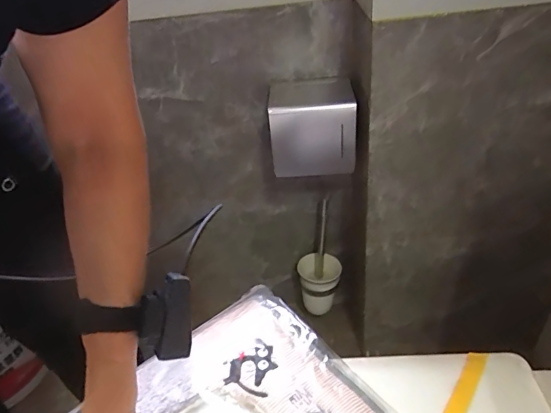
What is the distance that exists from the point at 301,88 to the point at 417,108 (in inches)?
9.03

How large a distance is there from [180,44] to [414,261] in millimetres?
600

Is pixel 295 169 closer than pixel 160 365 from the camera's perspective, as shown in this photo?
No

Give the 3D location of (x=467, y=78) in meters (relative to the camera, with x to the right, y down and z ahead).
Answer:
(0.283, -0.190, 0.634)

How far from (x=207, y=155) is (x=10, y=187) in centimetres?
44.6

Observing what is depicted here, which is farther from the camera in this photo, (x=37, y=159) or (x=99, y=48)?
(x=37, y=159)

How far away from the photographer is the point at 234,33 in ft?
2.568

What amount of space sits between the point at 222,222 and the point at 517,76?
26.47 inches

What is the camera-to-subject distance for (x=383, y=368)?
0.480 meters

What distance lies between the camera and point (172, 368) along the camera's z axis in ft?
1.642

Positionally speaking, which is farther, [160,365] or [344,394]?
[160,365]

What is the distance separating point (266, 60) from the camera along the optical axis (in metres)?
0.800

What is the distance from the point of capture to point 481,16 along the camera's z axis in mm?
581

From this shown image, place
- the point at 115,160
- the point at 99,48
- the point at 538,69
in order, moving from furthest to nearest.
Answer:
the point at 538,69, the point at 115,160, the point at 99,48

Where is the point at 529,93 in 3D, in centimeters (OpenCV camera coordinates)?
(36.9, -16.4, 62.4)

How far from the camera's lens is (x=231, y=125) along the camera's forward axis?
0.861m

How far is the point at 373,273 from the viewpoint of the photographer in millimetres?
850

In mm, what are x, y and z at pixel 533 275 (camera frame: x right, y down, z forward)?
(513, 137, 854)

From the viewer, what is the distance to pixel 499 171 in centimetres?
71.1

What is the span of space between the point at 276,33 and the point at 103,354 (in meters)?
0.631

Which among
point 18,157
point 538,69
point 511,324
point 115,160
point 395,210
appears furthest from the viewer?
point 511,324

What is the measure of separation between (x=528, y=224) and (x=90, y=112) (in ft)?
2.752

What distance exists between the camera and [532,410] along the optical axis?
16.48 inches
